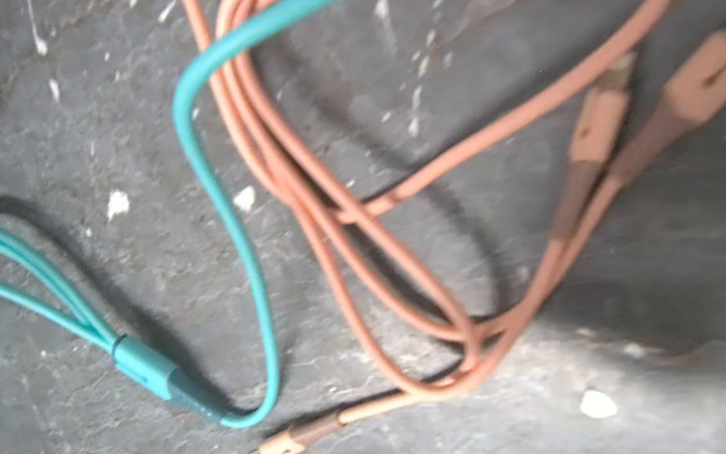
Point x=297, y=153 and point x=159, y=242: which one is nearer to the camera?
point x=297, y=153
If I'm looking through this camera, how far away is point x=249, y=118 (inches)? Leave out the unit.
5.9
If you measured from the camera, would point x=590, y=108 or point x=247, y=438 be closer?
point x=590, y=108
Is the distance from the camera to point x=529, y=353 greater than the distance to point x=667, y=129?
Yes
